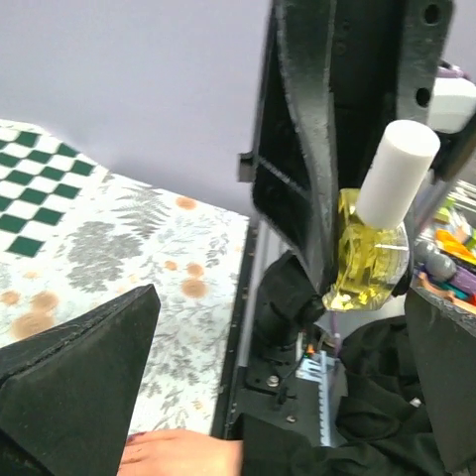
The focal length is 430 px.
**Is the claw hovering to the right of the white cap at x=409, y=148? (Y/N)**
N

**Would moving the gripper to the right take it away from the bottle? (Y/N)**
N

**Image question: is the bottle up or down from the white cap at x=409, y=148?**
down

